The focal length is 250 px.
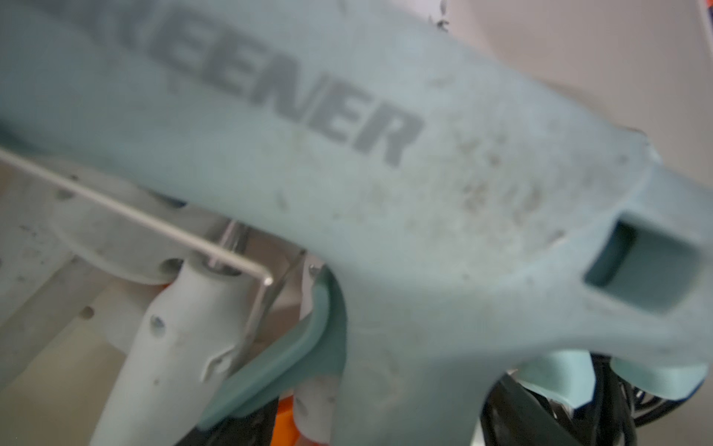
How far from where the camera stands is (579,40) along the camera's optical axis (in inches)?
5.69

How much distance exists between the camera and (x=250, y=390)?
2.68 inches

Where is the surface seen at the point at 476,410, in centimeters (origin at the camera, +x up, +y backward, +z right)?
(-4.3, -6.2, 2.7)

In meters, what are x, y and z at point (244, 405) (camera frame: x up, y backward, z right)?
(-0.049, -0.071, -0.035)

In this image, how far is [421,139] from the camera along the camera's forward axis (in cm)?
4.9

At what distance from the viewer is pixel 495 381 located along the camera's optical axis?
0.058m

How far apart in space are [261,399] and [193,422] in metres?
0.026

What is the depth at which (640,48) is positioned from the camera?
0.512ft

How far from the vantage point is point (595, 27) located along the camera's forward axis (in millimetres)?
146

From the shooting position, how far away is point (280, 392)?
7.0 cm

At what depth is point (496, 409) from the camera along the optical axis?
7.3 cm
